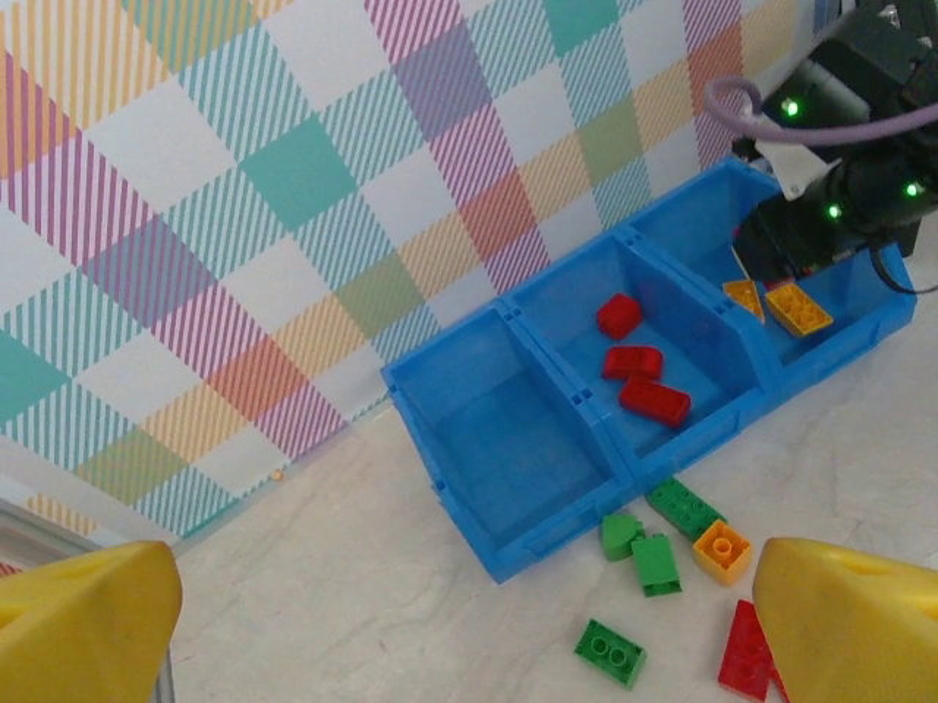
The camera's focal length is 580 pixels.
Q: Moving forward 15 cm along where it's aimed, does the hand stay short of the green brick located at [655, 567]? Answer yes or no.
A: Yes
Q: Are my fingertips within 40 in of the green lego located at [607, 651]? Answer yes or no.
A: Yes
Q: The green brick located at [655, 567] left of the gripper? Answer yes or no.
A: No
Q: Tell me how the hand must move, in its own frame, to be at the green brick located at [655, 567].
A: 16.2 cm to the right / 29.7 cm down / 28.2 cm forward
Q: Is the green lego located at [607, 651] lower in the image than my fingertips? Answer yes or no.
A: Yes
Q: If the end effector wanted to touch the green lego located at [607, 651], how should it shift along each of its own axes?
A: 11.9 cm to the right / 34.8 cm down / 24.3 cm forward
